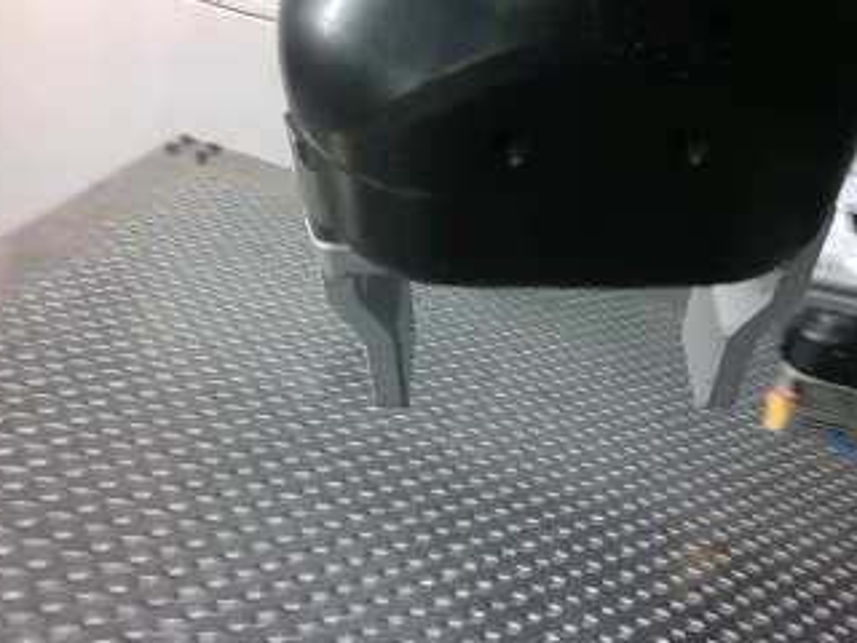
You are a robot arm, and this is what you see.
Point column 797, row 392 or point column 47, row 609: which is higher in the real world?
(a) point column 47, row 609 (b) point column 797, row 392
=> b
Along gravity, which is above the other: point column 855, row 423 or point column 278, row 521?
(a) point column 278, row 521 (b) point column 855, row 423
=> b
